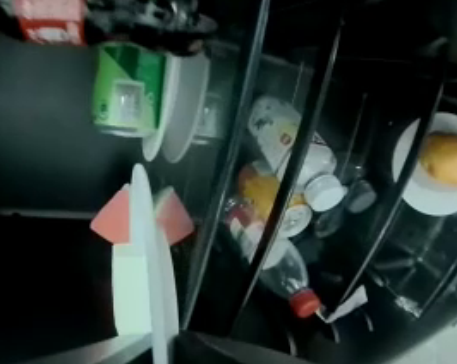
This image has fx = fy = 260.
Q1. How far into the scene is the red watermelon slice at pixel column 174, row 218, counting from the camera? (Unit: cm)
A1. Its depth is about 31.1 cm.

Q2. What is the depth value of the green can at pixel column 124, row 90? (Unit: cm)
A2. I'd say 20.4 cm.

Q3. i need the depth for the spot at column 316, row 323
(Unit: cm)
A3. 29.3 cm from the camera.

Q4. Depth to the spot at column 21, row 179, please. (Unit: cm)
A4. About 29.1 cm from the camera.

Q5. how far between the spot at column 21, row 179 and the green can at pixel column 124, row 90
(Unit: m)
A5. roughly 0.230 m

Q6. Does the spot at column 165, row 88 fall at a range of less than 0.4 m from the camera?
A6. yep

